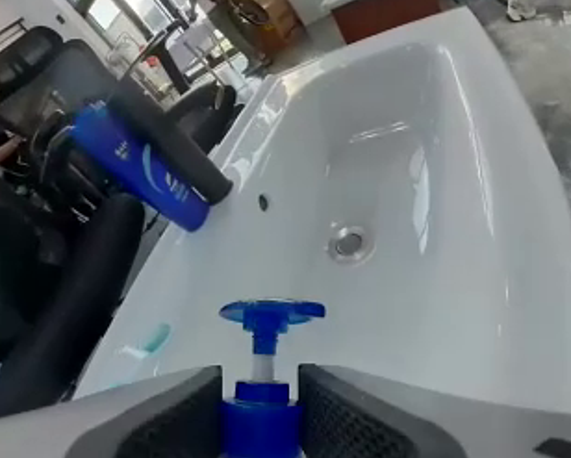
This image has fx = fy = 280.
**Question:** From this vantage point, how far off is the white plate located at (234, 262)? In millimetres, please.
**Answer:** I don't see any white plate in this image.

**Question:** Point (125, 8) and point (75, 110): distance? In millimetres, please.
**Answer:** 4494 millimeters.

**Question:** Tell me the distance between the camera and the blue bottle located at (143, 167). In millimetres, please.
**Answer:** 287 millimeters.

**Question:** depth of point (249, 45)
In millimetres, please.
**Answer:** 3006 millimeters.

